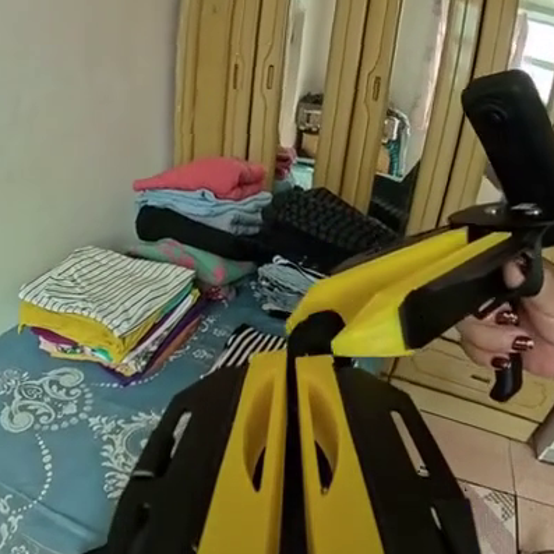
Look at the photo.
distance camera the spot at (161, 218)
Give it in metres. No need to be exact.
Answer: 1.4 m
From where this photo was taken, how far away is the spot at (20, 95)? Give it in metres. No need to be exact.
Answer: 1.1 m
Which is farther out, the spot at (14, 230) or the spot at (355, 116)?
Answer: the spot at (355, 116)
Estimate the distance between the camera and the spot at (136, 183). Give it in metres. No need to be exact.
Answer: 1.4 m
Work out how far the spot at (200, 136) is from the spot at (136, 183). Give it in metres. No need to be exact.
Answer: 0.4 m
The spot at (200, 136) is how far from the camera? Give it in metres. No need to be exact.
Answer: 1.7 m
